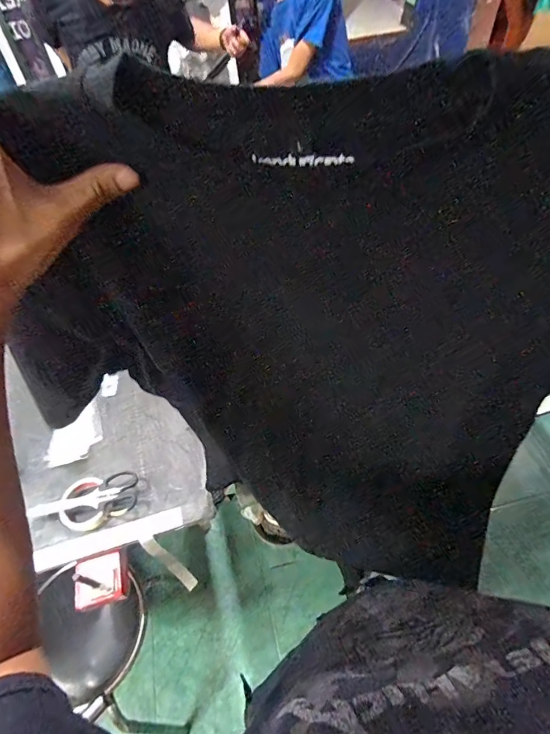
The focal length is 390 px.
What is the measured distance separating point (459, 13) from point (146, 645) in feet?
10.418

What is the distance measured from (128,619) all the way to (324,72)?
2.137 m

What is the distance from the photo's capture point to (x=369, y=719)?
0.725ft

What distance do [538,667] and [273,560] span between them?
1392mm

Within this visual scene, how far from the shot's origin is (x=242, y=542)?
1.515 metres

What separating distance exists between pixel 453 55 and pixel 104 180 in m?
2.760

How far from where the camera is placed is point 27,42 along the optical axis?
1777 millimetres

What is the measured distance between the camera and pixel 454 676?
243 millimetres

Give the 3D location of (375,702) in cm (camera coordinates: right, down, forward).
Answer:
(5.9, 19.7, 23.1)

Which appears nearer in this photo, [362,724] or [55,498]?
[362,724]

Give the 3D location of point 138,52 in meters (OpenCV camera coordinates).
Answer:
(-0.467, -1.075, 1.342)

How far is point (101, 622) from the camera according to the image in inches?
41.08

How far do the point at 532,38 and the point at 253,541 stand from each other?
2.699 m

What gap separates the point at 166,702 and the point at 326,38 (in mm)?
2520

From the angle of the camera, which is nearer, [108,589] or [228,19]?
[108,589]

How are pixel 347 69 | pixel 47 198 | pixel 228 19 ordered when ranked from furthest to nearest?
1. pixel 228 19
2. pixel 347 69
3. pixel 47 198

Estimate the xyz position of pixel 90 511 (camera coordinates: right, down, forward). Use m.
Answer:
(-0.341, 0.267, 0.726)

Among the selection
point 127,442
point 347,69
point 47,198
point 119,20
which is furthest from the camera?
point 347,69

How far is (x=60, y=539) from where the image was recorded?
0.714 metres

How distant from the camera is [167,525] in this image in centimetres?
72.6

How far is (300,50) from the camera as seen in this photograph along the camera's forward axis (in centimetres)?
156.1

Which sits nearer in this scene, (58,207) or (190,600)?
(58,207)

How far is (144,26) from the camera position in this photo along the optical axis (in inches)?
50.84
